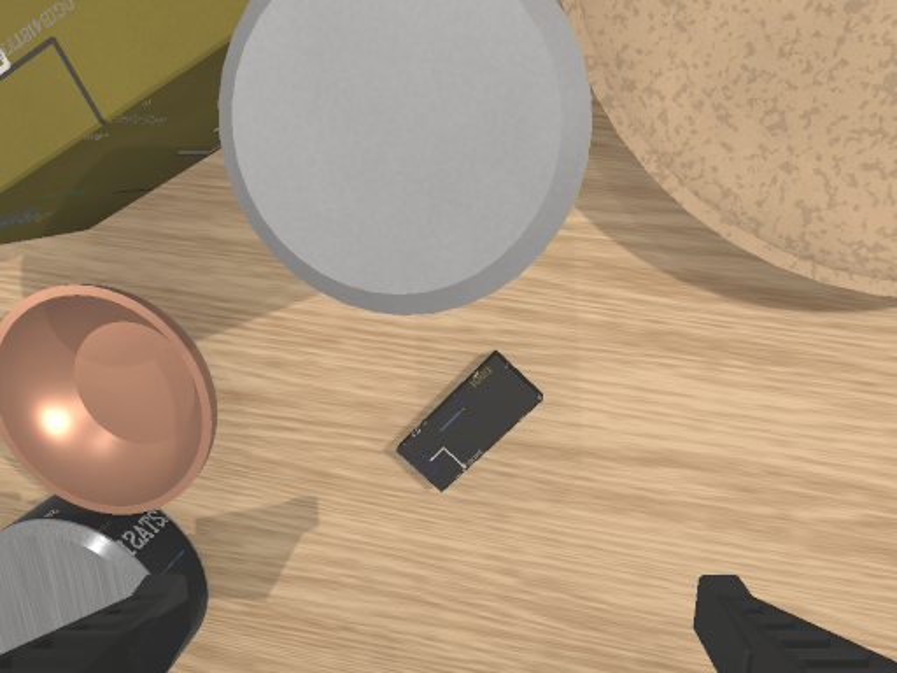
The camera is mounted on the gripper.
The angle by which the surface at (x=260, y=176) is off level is 0°.
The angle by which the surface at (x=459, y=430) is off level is 0°.
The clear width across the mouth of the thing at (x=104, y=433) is 7.8 cm.
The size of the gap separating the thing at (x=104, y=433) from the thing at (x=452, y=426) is 6.4 cm.
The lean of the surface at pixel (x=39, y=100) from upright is 90°.
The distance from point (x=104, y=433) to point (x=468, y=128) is 22.9 cm.
